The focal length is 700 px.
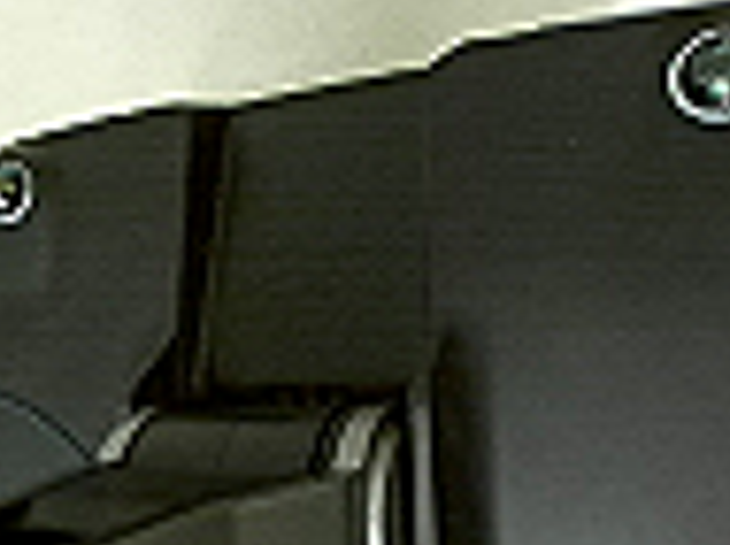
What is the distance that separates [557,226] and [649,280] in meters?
0.060

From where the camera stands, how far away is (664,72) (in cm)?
40.4

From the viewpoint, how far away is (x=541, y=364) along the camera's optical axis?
39.9 centimetres

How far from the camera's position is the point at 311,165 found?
53.3cm

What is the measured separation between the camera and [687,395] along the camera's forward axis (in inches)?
14.82

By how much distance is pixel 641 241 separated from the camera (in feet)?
1.300

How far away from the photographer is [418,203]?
48.1 cm

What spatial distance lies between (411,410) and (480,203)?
0.136 metres

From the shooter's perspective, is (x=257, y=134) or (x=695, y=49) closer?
(x=695, y=49)

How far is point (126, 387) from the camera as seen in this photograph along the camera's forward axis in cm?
50.2

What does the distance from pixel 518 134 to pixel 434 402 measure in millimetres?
172

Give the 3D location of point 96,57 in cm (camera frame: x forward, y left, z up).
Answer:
(91.9, 35.0, 28.1)

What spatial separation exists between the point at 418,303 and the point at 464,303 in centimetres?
4.8

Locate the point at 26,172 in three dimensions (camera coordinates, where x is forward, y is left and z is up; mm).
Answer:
(572, 276, 81)

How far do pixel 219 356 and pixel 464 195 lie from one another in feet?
0.712

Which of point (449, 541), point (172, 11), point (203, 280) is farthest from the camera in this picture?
point (172, 11)

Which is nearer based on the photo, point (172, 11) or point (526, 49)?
point (526, 49)

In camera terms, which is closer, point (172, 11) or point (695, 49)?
point (695, 49)

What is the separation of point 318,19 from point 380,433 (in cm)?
58.9

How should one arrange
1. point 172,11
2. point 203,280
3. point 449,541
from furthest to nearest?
point 172,11 > point 203,280 > point 449,541

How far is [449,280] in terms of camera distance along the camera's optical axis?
1.389ft

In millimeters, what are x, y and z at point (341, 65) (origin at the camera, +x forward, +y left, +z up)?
(796, 26, 235)

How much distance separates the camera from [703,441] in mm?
370
